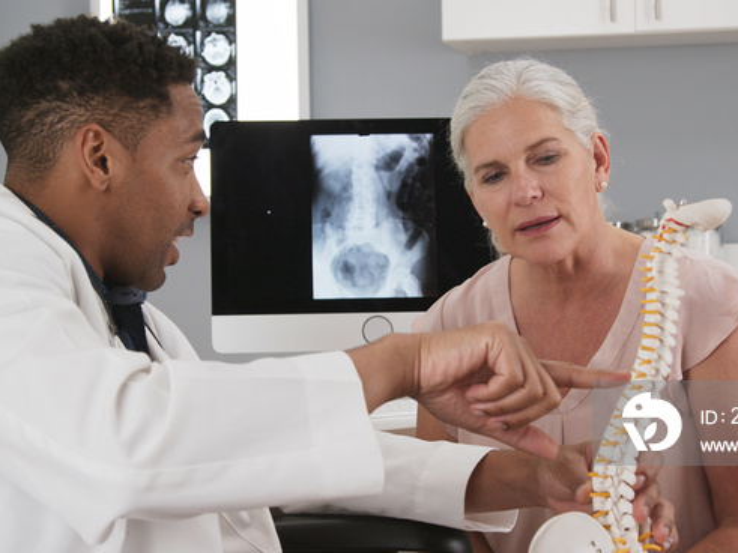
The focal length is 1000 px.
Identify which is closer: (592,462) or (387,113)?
(592,462)

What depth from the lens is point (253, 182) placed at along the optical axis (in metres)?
2.11

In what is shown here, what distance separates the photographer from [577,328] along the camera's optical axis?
1.44 metres

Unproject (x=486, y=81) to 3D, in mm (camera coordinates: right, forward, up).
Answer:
(169, 1452, 281)

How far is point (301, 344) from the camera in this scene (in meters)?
2.07

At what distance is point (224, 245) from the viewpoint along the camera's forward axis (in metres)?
2.10

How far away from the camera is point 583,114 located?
4.82 ft

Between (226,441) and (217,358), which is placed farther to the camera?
(217,358)

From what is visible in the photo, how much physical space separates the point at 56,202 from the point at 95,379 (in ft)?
1.27

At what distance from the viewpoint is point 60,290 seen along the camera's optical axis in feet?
2.83

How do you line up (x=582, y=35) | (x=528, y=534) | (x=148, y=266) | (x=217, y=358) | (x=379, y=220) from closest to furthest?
1. (x=148, y=266)
2. (x=528, y=534)
3. (x=379, y=220)
4. (x=582, y=35)
5. (x=217, y=358)

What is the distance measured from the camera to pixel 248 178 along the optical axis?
211 centimetres

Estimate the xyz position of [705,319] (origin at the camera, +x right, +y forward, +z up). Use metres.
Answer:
(0.44, 1.33, -0.06)

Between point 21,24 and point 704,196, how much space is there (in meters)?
2.51

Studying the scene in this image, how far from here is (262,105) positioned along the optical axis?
3.53m

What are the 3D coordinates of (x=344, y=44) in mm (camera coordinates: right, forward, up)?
(-87, 3607, 835)

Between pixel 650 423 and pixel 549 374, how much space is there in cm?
16

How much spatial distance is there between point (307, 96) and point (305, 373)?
2862mm

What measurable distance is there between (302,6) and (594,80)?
105 cm

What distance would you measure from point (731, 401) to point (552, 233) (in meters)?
0.33

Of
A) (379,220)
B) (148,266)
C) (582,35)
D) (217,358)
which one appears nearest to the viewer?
(148,266)

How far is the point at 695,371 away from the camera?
1.33 metres
